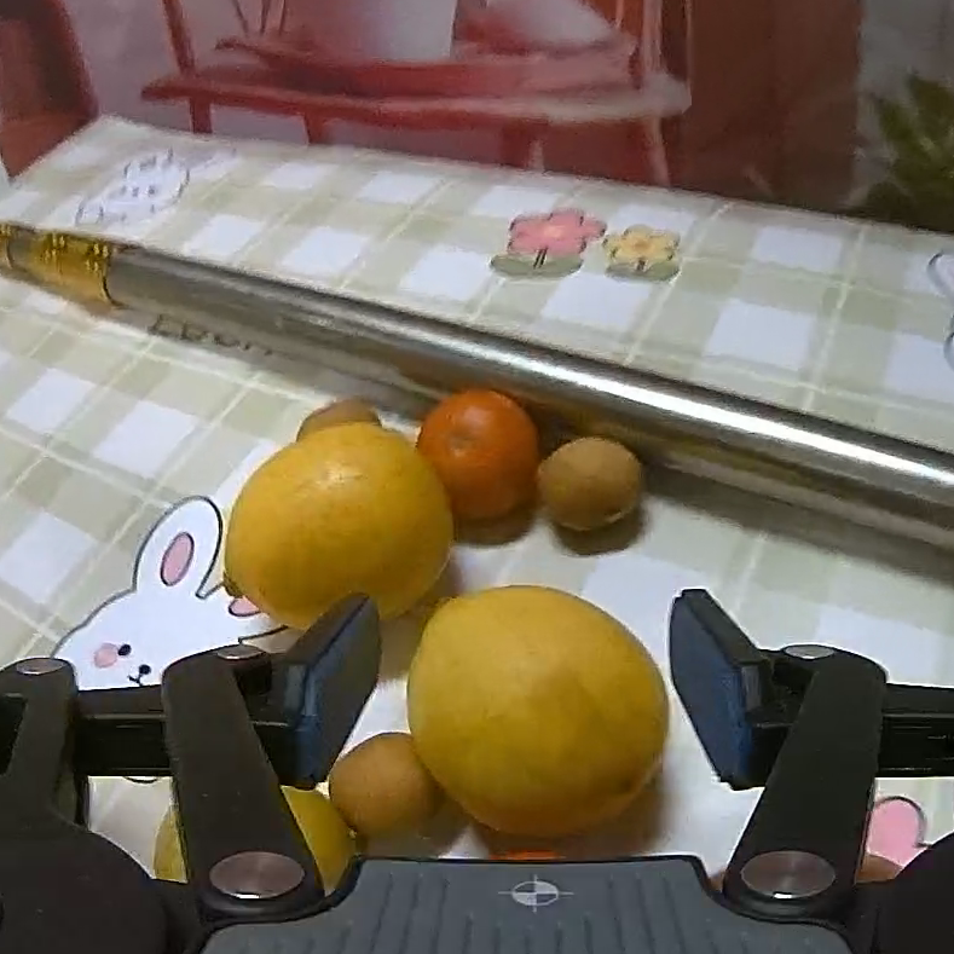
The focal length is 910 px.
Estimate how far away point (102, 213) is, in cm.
47.3
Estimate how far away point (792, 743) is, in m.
0.08
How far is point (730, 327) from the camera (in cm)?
33.2
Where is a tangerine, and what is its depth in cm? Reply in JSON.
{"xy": [481, 440], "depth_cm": 26.5}
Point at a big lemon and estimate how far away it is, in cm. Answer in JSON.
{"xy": [536, 707], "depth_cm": 17.8}
